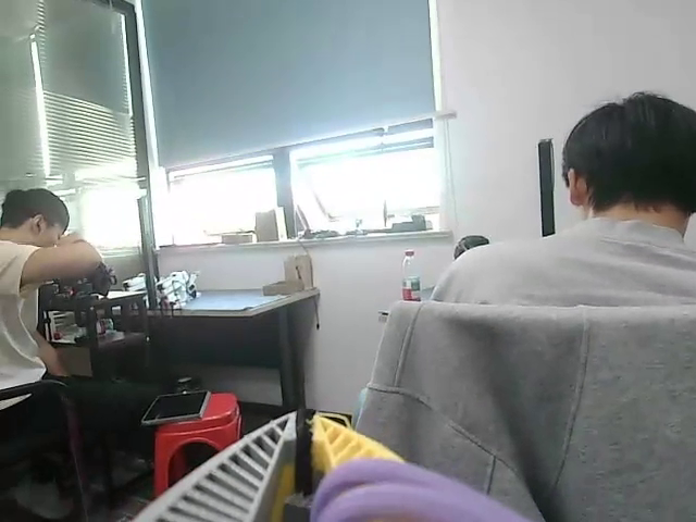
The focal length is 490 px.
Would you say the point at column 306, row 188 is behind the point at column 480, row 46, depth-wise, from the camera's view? yes
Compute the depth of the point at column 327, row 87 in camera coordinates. about 8.1 feet
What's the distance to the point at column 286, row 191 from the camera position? about 8.7 feet
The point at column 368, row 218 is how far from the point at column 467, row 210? about 1.7 feet
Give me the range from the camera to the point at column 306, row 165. about 8.5 feet
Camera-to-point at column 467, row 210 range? about 6.9 feet
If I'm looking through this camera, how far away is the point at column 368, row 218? about 8.0 feet
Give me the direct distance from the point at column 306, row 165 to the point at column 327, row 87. about 1.3 feet
